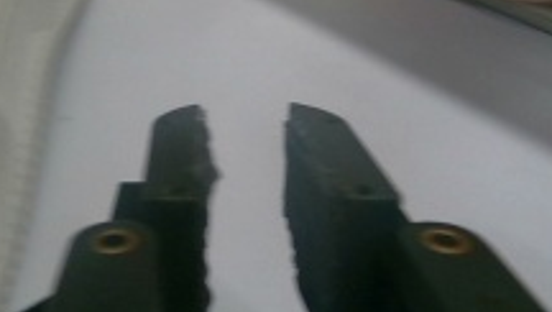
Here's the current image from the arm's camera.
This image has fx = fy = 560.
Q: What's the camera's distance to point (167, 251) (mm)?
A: 76 mm or so.
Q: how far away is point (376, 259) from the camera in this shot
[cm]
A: Point (376, 259) sits about 7.9 cm away.
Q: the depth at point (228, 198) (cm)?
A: Its depth is about 17.6 cm.
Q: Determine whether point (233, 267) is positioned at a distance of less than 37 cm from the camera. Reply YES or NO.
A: YES
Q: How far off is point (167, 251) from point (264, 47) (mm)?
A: Straight line: 146 mm.
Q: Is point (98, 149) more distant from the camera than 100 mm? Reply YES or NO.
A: YES
